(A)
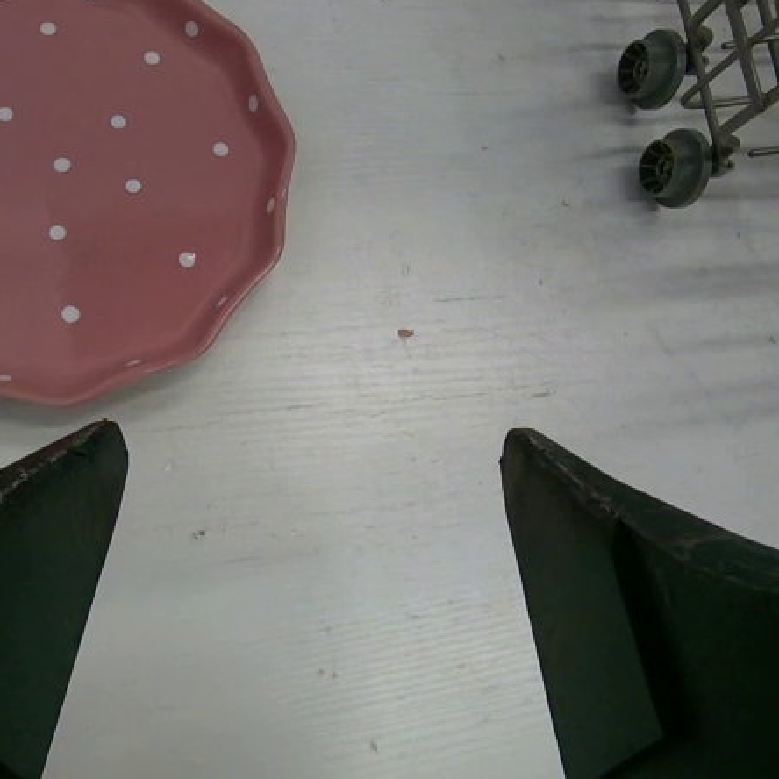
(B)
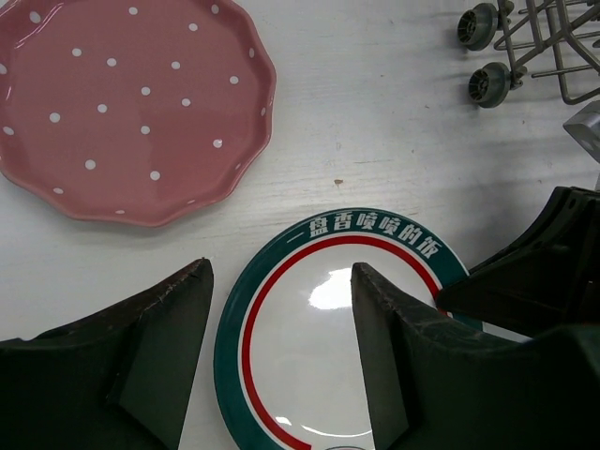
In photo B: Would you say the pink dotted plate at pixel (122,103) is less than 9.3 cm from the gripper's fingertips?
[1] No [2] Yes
1

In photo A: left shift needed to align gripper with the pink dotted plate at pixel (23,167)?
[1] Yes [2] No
1

